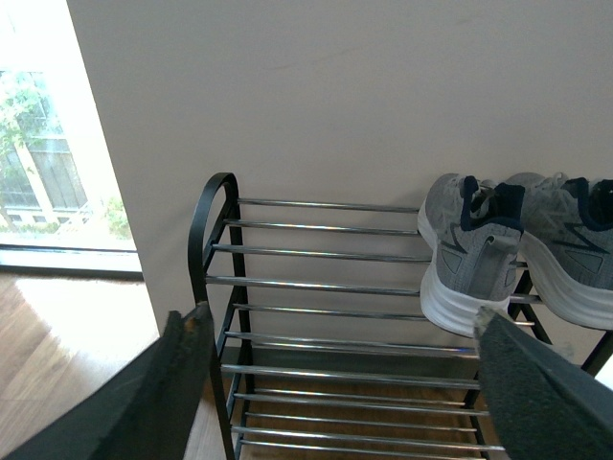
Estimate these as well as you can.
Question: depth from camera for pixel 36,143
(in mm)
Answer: About 1272 mm from the camera.

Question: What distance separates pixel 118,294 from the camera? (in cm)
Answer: Looks like 118.8 cm.

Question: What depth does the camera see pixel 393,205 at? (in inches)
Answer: It's about 22.4 in away.

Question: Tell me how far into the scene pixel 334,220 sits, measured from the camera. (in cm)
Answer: Estimated at 58.9 cm.

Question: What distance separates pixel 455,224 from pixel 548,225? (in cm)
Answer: It's about 11.8 cm.

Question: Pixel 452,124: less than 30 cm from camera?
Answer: Nope

